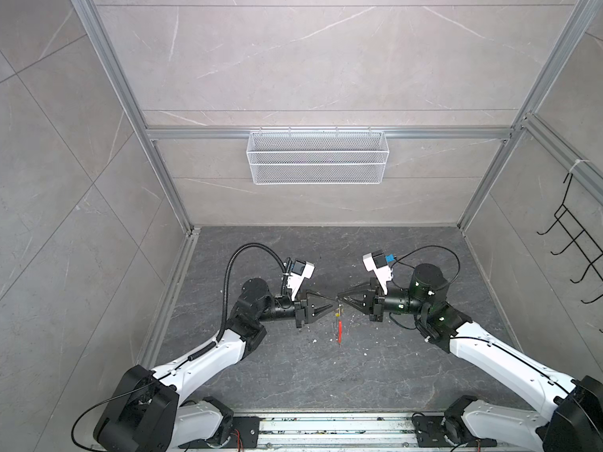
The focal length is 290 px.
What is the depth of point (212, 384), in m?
0.831
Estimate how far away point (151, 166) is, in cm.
99.8
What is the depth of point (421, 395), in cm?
81.2
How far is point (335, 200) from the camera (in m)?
1.169
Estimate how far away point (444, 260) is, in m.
1.123
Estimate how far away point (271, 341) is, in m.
0.914
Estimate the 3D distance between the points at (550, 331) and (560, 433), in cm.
54.1
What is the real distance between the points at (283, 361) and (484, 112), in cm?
99.2
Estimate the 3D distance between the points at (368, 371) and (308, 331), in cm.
21.7
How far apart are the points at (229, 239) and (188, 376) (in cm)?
77.2
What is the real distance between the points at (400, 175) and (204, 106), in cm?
70.5
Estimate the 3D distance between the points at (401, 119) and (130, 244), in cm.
94.0
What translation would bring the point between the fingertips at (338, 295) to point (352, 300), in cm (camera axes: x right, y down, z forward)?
3.3, 1.2, -0.2
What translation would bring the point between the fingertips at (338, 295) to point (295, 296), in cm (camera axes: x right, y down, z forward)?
-9.8, -0.1, -2.2
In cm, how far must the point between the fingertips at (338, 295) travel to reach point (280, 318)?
14.3
